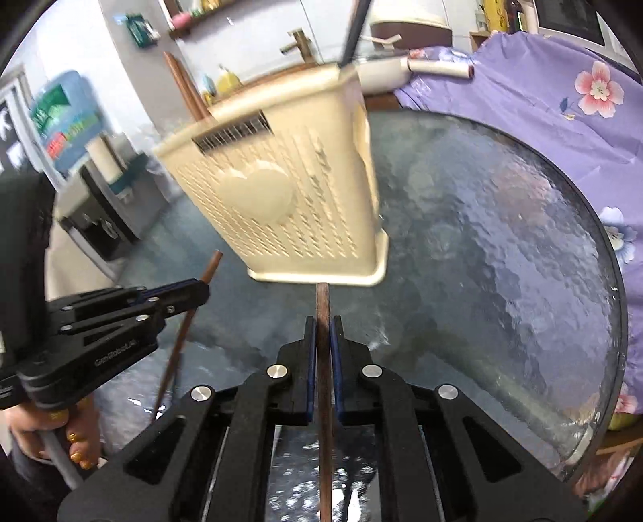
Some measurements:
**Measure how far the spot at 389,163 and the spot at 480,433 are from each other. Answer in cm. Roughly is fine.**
34 centimetres

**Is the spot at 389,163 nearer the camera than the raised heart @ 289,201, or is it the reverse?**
The raised heart @ 289,201.

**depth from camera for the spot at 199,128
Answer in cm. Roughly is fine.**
Its depth is about 11 centimetres.

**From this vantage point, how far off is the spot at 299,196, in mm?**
145 millimetres or so.

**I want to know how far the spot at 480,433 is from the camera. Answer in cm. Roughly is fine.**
About 4 centimetres.

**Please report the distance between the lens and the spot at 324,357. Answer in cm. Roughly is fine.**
Close to 11 centimetres.

